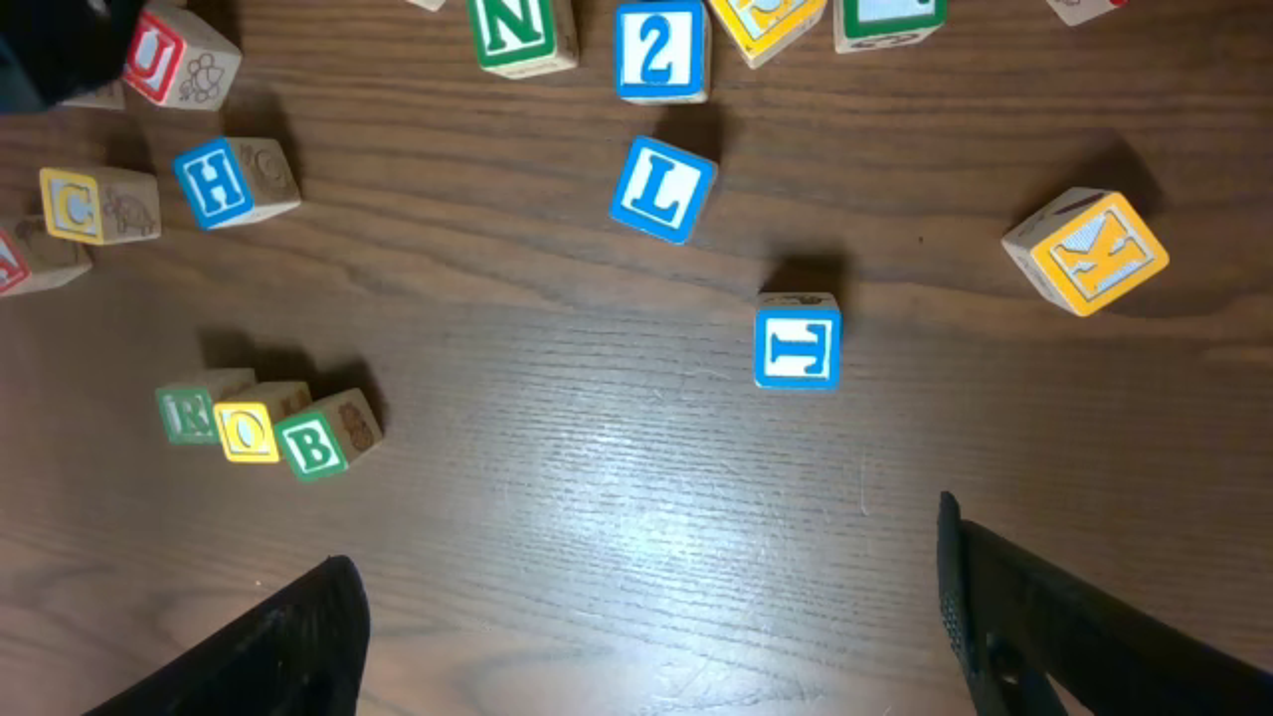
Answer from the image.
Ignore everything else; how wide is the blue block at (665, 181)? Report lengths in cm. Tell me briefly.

That'd be about 3.0 centimeters.

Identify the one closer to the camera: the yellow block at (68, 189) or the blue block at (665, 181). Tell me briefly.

The blue block is closer.

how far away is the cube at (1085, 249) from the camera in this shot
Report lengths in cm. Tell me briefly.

Approximately 20.7 centimeters.

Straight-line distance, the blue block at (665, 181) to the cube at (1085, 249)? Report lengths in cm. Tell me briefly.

About 13.9 centimeters apart.

